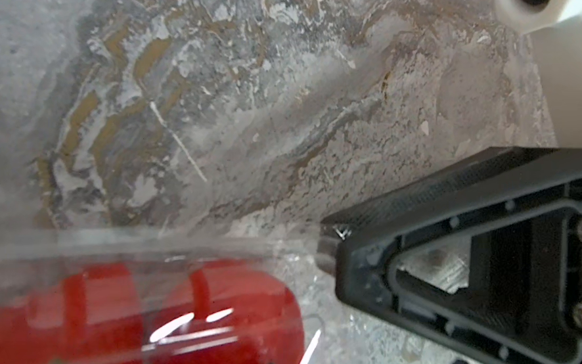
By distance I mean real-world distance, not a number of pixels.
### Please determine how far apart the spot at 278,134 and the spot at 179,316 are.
59 millimeters

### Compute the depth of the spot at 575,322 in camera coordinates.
111 millimeters

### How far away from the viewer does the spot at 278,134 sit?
150 millimeters

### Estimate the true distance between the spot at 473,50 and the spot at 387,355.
137 millimeters

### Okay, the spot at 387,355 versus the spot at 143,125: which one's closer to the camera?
The spot at 143,125

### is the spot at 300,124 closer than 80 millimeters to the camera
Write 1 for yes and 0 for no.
0

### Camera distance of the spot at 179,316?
121 millimeters

